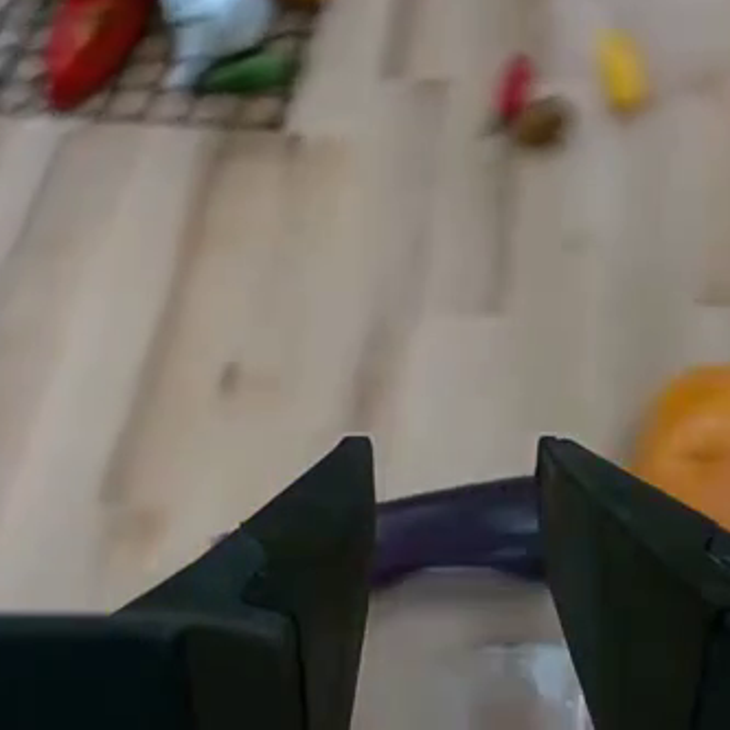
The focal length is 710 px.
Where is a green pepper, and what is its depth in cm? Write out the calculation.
Pixel: (257, 73)
Endpoints: (201, 78), (297, 66)
Size in pixels = √((297 - 201)² + (78 - 66)²) = 97 px
Physical size ≈ 5.8 cm
Depth = focal length · physical size / size in pixels = 710 · 5.8 / 97 = 42.5 cm
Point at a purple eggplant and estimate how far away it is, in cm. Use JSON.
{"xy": [465, 525], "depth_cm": 26.3}
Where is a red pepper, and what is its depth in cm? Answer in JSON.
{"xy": [106, 9], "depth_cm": 43.2}
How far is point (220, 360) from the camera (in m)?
0.347
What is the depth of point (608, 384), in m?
0.317
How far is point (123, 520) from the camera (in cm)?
31.6
